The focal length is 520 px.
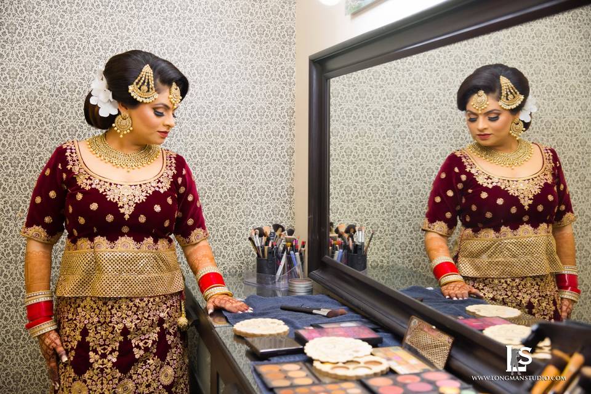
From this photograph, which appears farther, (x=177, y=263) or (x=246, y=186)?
(x=246, y=186)

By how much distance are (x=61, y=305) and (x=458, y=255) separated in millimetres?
1077

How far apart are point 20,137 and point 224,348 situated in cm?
116

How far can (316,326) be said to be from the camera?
1315mm

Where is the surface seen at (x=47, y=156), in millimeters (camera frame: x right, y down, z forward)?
(-891, -145, 1875)

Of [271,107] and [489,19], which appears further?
[271,107]

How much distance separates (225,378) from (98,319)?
1.40ft

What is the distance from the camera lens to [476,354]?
3.33ft

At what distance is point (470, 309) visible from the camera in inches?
43.8

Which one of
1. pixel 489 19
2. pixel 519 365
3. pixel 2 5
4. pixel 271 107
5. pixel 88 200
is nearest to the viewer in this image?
pixel 519 365

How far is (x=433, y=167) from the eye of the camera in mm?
1281

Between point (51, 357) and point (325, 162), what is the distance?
1.06 m

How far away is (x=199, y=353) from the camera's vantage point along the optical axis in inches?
73.8

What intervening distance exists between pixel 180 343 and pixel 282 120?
1013 mm

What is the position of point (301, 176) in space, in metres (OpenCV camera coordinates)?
(0.02, -0.08, 2.12)

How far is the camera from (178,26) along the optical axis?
2.00 meters

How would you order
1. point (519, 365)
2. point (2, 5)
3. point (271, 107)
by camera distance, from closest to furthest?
point (519, 365)
point (2, 5)
point (271, 107)

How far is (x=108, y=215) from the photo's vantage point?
140cm

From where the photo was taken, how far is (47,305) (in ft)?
4.71

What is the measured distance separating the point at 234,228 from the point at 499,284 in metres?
1.24

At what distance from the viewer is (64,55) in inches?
73.4

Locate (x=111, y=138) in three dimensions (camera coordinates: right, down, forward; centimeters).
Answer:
(-53, -17, 150)

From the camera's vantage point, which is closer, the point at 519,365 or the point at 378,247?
the point at 519,365
